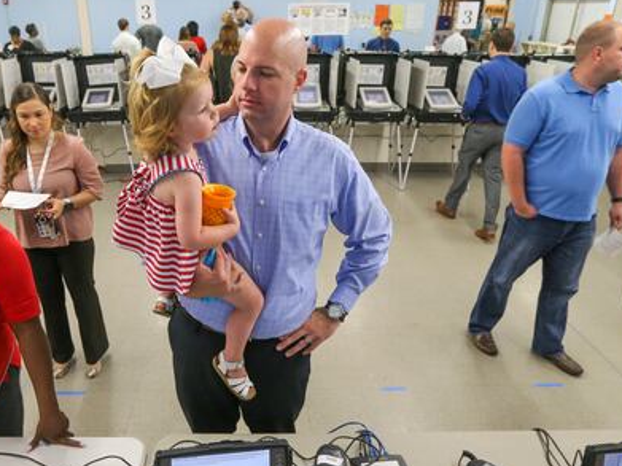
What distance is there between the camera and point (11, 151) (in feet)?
6.30

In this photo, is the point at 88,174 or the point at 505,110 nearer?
the point at 88,174

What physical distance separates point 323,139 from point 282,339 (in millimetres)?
553

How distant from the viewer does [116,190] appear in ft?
17.3

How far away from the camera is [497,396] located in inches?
99.7

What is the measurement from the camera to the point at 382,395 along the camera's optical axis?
8.12ft

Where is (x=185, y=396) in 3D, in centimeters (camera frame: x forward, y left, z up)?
(146, 38, -49)

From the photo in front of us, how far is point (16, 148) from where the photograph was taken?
1.92m

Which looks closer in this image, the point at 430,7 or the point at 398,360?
the point at 398,360

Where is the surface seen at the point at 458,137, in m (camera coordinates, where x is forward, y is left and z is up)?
(6.36, -1.79, 1.17)

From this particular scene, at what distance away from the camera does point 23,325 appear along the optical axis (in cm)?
116

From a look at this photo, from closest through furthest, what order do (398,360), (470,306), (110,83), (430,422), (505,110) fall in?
(430,422) < (398,360) < (470,306) < (505,110) < (110,83)

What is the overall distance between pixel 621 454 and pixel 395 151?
17.7 ft

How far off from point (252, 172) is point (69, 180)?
1.17 metres

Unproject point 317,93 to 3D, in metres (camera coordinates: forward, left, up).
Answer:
(5.26, -0.05, 1.47)

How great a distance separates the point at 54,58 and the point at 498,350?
4.98 metres

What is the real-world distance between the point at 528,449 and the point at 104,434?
66.5 inches

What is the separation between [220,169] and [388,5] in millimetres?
10520

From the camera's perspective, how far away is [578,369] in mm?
2711

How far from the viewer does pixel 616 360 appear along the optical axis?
2879mm

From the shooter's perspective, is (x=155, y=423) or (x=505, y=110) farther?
(x=505, y=110)

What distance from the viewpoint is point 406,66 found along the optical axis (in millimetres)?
5359

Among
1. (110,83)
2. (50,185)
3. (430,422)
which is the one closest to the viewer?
(50,185)
